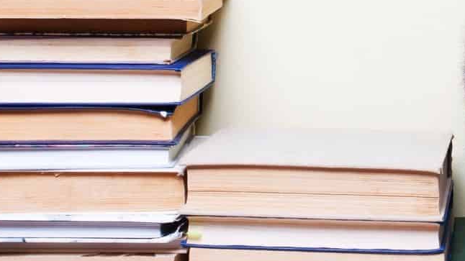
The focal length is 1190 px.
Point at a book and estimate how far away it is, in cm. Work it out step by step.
Position in the image: (320, 175)
Endpoints: (188, 175), (450, 175)
Size in the image = 450 - 188 = 262 px
Physical size ≈ 21.0 cm
Distance from the camera = focal length · physical size / size in the image = 1190 · 21.0 / 262 = 95.4 cm
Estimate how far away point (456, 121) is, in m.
1.121
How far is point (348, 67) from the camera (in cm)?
112.2
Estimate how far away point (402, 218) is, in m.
0.941
